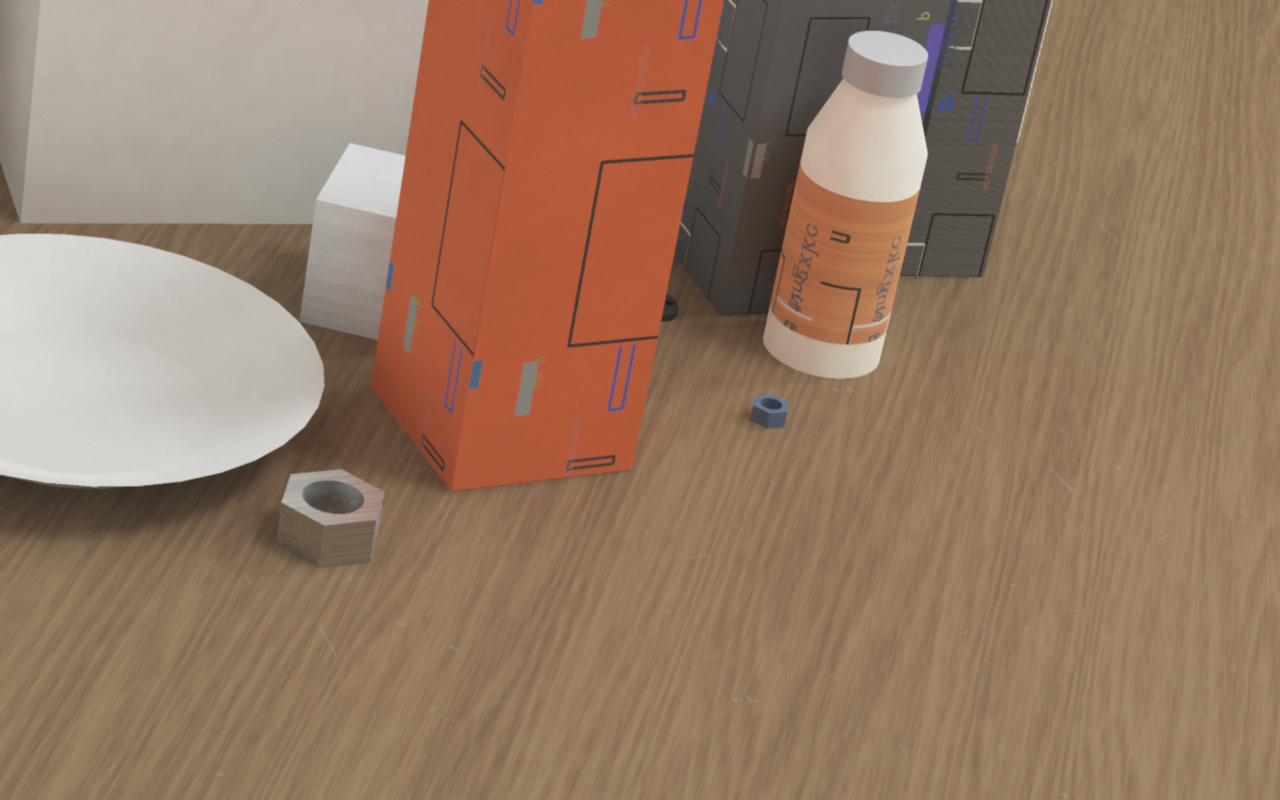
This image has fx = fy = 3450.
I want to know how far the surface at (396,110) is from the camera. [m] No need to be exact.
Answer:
1.3m
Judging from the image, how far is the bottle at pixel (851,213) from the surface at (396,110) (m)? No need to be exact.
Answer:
0.2m
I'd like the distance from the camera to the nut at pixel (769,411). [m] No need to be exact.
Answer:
1.3m
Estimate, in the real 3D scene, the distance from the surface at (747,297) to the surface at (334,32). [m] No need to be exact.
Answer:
0.2m
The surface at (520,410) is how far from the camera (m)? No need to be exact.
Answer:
1.2m
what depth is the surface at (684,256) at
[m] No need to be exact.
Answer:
1.4m
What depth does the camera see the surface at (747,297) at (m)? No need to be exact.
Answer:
1.3m
